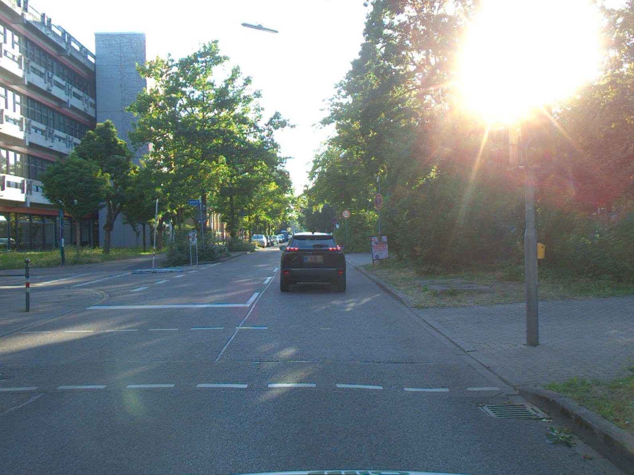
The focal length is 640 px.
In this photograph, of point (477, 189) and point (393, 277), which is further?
point (393, 277)

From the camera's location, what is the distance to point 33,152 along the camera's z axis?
49392 millimetres

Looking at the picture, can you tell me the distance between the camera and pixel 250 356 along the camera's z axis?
8.11m

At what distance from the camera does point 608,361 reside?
24.1 feet

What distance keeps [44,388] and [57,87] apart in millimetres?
50426

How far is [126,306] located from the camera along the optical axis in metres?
14.2

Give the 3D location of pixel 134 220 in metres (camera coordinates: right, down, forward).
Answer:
(-17.49, -1.55, 61.62)

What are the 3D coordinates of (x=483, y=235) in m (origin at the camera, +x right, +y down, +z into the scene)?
(6.26, -0.08, 23.95)

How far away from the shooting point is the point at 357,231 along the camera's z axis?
179 feet

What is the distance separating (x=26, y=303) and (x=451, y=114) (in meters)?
13.6

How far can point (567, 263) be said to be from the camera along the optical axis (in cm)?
1650

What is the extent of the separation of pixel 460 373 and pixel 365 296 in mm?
8702

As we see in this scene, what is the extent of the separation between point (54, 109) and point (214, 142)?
881 inches

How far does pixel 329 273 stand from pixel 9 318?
24.0 ft

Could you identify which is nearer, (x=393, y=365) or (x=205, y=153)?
(x=393, y=365)

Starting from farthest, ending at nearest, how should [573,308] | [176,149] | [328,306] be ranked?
[176,149]
[328,306]
[573,308]

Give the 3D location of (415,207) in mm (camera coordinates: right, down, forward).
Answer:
(3314, -965, 21533)

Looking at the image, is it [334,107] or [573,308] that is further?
[334,107]

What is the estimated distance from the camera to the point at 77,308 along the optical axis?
14091mm

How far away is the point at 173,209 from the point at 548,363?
161 ft

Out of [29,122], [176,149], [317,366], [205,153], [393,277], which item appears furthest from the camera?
[29,122]

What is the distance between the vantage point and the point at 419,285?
17.1 metres

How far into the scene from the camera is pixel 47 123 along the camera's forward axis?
53.1 meters
